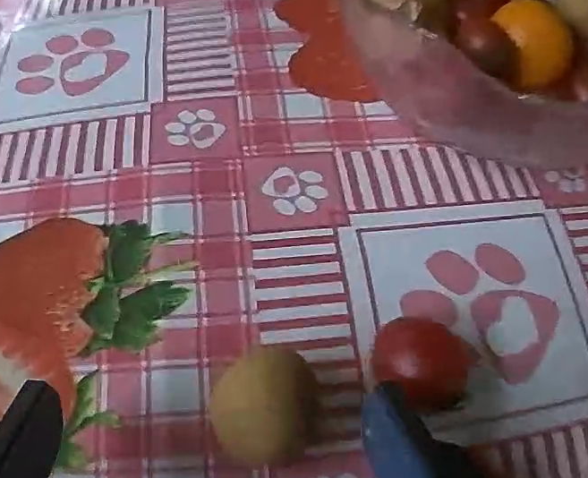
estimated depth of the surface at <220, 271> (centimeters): 15
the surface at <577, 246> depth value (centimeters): 16
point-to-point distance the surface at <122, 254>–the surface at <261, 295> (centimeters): 4
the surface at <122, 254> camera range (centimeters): 16
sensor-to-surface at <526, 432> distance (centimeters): 13
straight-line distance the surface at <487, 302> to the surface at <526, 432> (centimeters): 4
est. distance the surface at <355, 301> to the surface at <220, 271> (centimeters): 4
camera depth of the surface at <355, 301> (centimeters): 15
